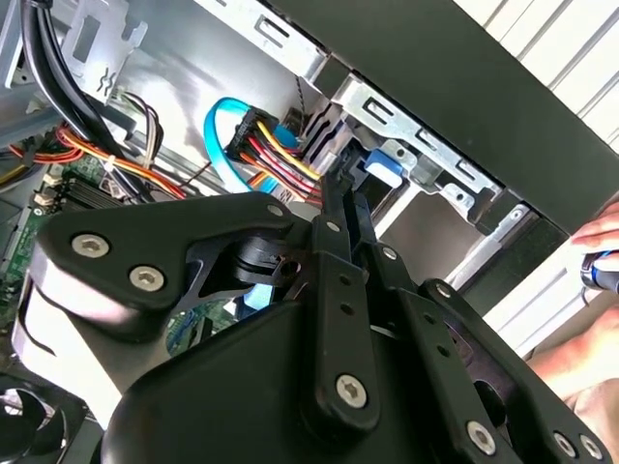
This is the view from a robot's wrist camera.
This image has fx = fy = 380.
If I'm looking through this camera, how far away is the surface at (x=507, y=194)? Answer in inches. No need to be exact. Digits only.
6
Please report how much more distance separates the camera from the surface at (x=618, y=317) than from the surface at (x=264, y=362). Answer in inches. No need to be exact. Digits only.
13
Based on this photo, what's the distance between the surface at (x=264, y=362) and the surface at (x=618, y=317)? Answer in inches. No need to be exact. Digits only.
19
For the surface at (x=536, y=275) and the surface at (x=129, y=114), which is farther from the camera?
surface at (x=536, y=275)
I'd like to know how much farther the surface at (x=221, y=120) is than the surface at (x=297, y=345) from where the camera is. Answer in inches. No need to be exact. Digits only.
9
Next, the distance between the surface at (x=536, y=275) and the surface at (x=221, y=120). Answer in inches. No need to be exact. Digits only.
14
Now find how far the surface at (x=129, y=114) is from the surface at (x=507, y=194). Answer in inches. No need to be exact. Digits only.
11
